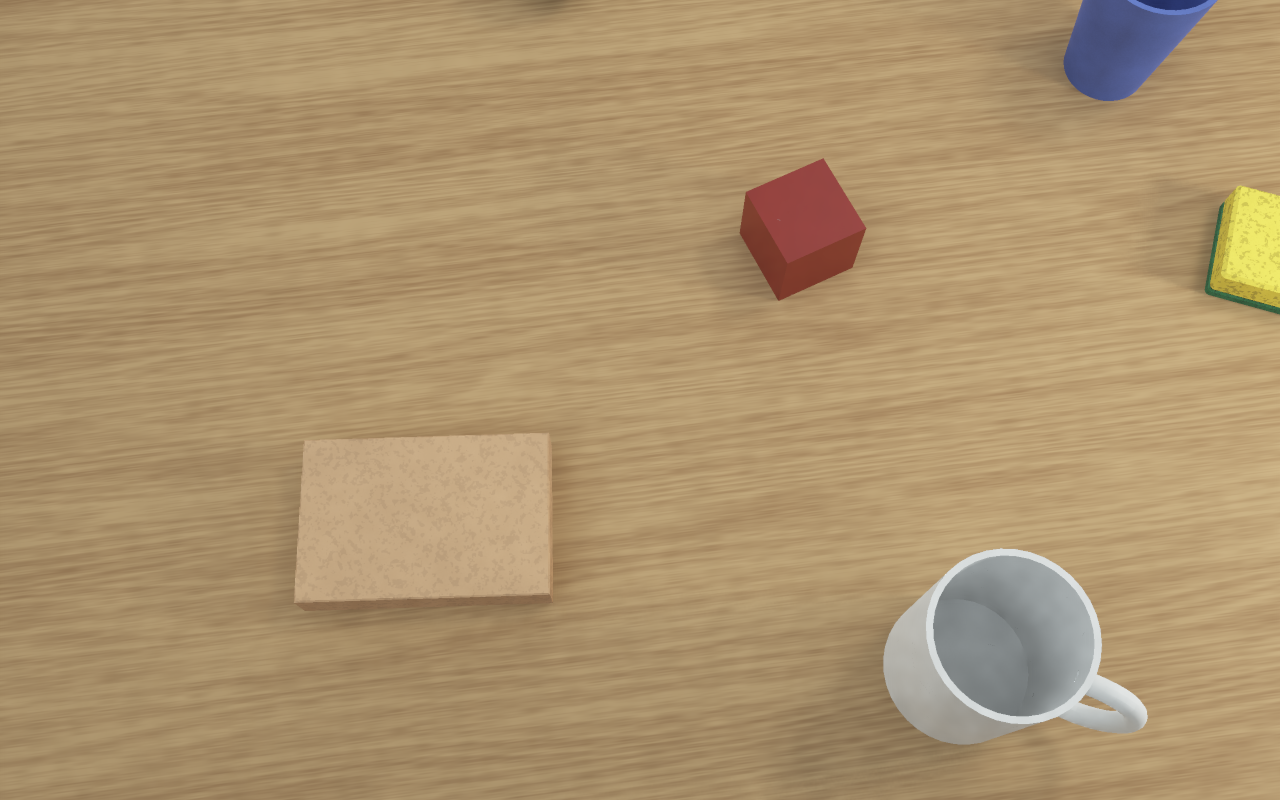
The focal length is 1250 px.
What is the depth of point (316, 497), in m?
0.630
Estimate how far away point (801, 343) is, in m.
0.683
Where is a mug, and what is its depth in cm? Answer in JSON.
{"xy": [1002, 653], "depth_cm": 62.1}
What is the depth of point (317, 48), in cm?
75.0
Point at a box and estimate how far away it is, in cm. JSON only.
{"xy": [425, 522], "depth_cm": 62.5}
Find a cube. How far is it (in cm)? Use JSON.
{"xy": [801, 229], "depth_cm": 65.5}
